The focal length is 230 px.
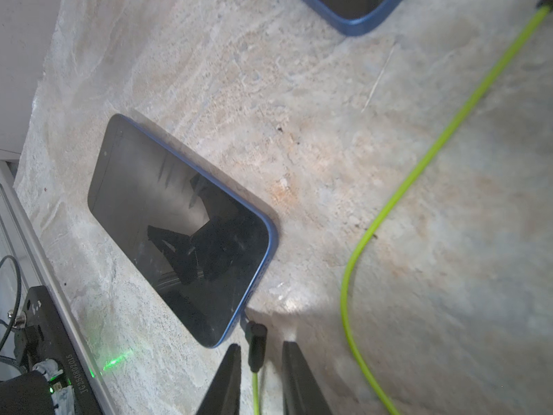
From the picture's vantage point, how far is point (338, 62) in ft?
0.336

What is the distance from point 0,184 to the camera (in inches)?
11.43

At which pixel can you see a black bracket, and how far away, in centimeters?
(47, 341), 17.9 centimeters

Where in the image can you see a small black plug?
(256,341)

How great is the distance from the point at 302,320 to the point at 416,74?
0.098 metres

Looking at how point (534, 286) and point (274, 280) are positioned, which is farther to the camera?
point (274, 280)

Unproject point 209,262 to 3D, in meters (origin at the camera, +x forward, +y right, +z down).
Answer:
(0.116, -0.035, 0.027)

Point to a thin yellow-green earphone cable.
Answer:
(255, 393)

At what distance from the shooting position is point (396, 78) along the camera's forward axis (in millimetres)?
92

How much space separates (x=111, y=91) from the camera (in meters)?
0.182

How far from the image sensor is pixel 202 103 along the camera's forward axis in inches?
5.35

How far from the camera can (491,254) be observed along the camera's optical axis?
76mm

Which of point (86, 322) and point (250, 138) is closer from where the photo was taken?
point (250, 138)

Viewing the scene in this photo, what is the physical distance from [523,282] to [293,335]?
0.256 ft

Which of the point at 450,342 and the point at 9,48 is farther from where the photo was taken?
the point at 9,48

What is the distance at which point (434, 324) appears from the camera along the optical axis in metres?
0.080

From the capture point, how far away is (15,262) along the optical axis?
0.226 m

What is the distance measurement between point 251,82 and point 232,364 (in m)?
0.118

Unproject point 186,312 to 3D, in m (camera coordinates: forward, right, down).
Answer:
(0.119, -0.049, 0.053)

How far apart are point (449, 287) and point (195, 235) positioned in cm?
11.0
